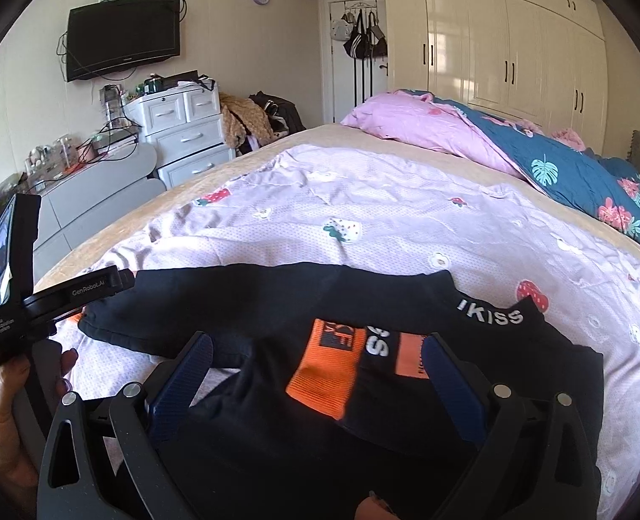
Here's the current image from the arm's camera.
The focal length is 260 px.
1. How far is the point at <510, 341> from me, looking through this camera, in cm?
21.3 centimeters
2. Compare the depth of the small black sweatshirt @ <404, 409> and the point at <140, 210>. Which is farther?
The point at <140, 210>
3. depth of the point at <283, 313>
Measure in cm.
25.5 centimeters
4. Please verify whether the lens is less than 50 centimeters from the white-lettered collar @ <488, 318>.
Yep
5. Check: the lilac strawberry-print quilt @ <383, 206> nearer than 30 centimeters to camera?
Nope
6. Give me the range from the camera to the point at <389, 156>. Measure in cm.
57.3 centimeters
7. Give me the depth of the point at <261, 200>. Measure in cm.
47.0 centimeters
